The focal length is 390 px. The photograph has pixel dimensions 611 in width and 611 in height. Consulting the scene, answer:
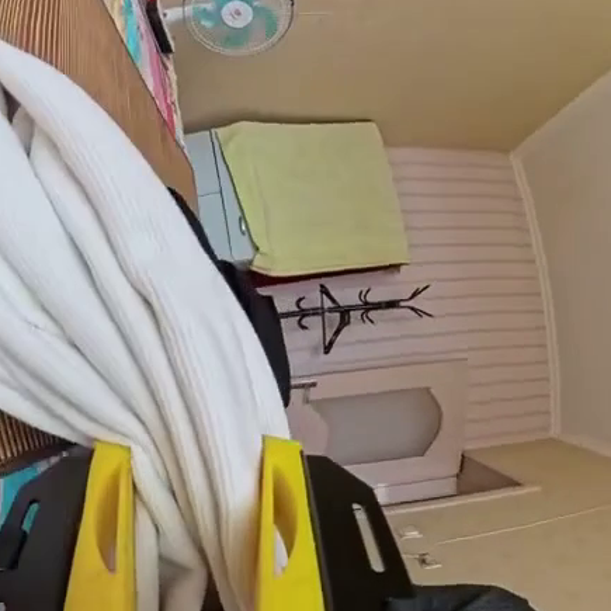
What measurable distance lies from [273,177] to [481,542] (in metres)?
2.32

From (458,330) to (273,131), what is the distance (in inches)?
76.12

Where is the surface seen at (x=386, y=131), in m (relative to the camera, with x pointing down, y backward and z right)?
(-1.338, -3.001, 0.649)

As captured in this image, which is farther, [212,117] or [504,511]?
[212,117]

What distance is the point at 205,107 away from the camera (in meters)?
2.38

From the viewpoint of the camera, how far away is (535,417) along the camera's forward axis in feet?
10.39

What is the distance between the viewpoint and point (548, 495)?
76.02 inches

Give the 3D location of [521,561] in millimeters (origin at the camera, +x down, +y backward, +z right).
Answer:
(913, -1285, 951)

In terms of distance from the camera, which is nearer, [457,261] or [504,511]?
[504,511]

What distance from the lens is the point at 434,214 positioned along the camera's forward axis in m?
3.18

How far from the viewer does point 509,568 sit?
1.25 m

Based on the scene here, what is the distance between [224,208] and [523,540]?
2.37 meters

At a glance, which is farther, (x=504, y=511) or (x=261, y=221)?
(x=261, y=221)

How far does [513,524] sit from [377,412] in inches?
53.20

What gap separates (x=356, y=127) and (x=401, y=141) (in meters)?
0.52

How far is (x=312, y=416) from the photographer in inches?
108.59

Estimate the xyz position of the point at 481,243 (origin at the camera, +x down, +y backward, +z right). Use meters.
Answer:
(-0.572, -3.229, 1.430)

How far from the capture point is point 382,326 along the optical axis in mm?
2951

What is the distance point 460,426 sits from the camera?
297.4 centimetres

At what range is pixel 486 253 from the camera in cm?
322.7

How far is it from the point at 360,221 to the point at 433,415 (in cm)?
149.2
